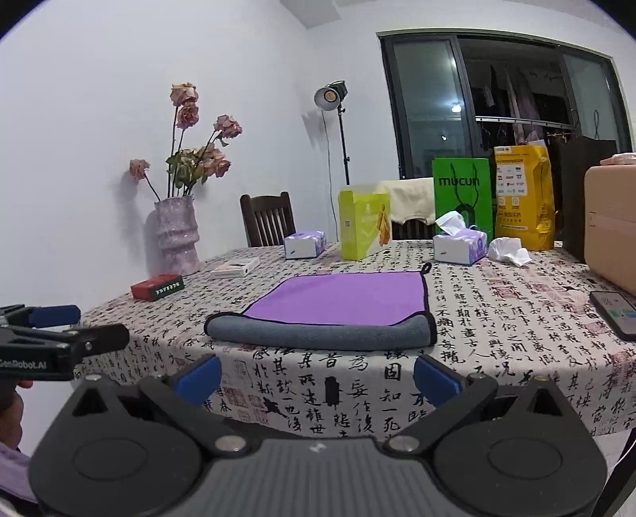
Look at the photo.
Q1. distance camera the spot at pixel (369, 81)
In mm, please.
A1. It's roughly 1907mm from the lens.

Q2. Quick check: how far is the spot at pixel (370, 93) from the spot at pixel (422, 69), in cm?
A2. Somewhere around 52.1cm.

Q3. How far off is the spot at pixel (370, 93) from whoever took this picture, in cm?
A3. The spot at pixel (370, 93) sits about 193.8cm away.

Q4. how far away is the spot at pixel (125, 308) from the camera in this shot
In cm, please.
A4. It's roughly 57.5cm from the lens.

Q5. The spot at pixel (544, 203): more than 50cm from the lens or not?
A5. Yep

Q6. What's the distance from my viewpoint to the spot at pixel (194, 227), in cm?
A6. It's 82.1cm away.

